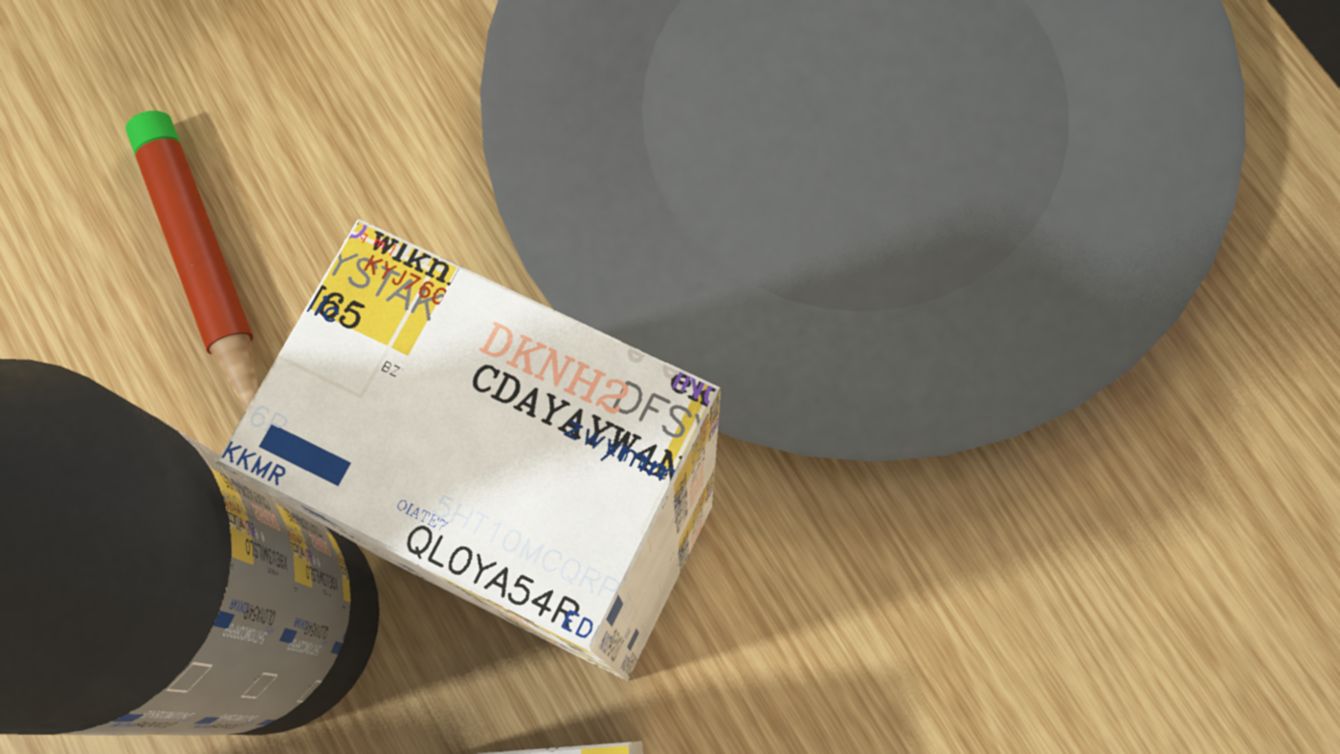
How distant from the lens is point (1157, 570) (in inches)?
17.80

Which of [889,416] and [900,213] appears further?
[900,213]

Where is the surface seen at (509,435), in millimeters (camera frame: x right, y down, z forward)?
(-35, 13, 299)

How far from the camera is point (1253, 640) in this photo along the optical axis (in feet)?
1.463

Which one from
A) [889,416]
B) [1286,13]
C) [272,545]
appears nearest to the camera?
[272,545]

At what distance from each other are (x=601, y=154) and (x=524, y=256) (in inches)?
2.01

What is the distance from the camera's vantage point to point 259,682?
1.169 ft

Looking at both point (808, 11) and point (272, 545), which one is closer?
point (272, 545)

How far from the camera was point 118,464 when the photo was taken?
0.265m

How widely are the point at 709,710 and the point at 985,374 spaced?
14.4 cm

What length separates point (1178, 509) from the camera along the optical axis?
1.500 ft

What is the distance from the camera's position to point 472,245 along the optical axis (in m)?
0.486

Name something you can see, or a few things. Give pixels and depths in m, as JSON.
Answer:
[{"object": "marker", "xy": [194, 249], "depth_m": 0.470}]

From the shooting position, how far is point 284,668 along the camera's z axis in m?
0.368

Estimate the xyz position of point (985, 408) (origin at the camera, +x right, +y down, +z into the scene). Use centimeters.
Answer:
(10.4, 1.0, 44.9)

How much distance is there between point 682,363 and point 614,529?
0.551 feet

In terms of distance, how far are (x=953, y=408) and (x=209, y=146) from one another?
0.931 feet

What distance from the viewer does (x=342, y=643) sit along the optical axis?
0.411 m
